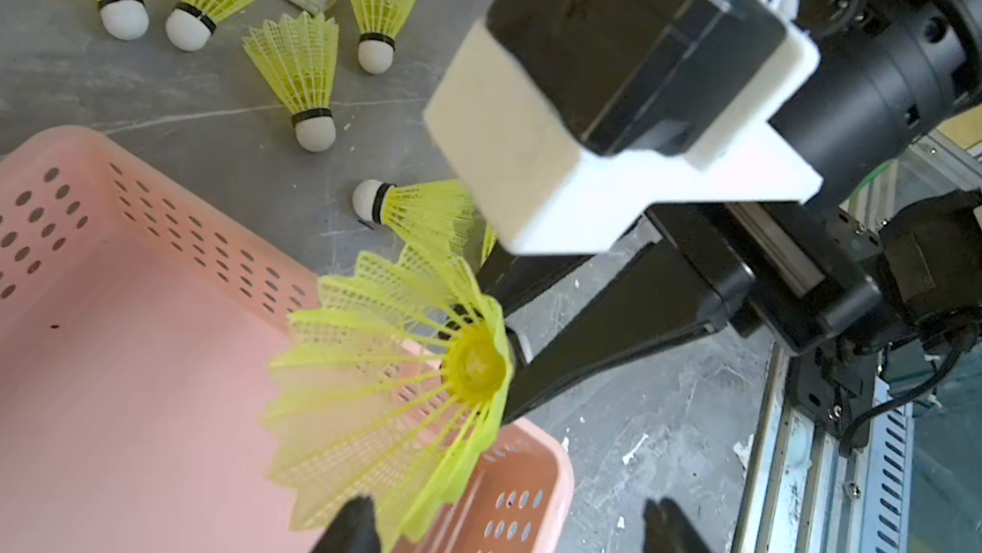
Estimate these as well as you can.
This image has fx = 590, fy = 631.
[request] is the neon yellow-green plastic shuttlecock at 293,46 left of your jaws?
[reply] Yes.
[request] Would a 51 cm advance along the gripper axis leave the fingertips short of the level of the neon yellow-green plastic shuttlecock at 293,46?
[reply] No.
